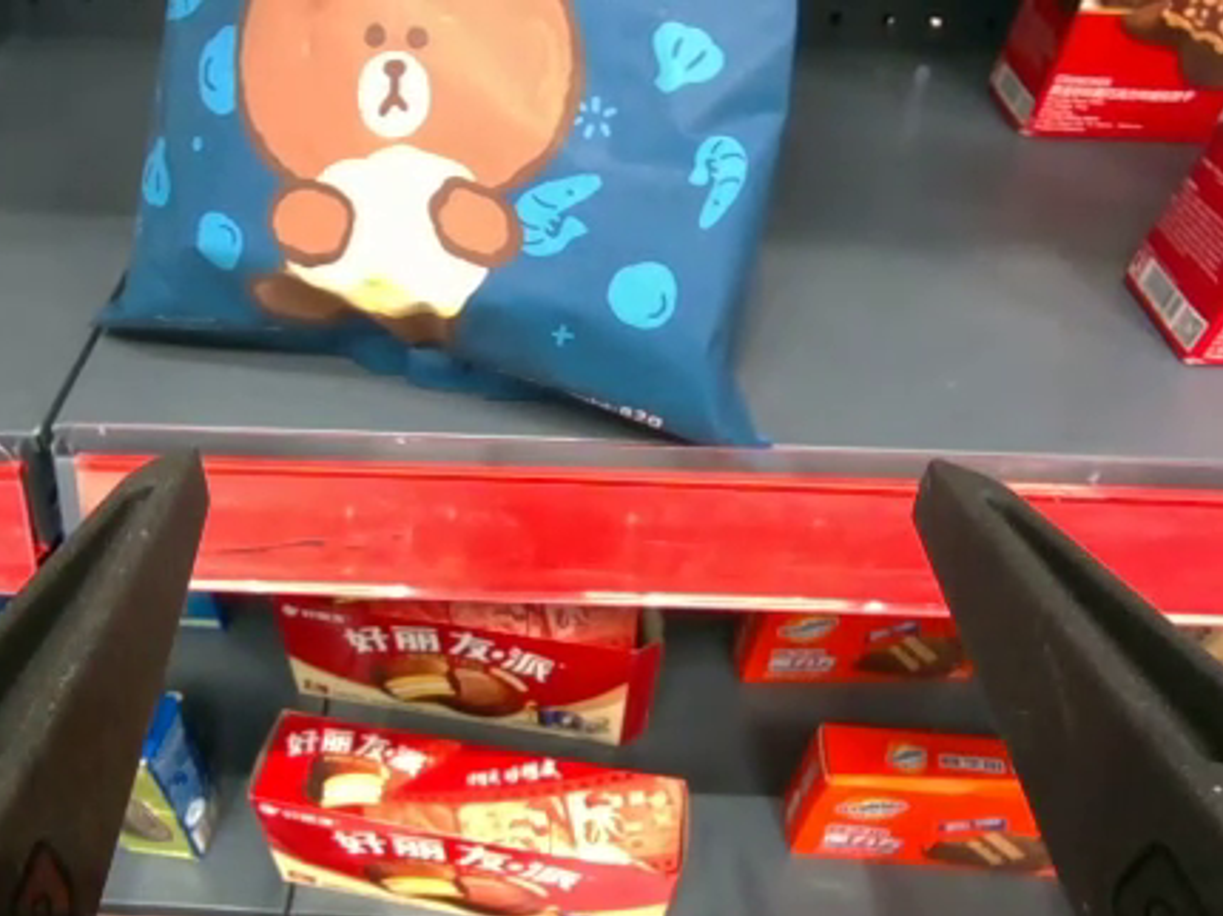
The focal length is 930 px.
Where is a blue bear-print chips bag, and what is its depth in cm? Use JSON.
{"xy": [459, 174], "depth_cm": 20.9}
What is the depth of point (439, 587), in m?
0.26
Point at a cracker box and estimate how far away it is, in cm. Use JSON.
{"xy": [521, 840], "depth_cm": 47.9}
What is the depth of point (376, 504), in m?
0.25
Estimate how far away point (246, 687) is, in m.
0.65
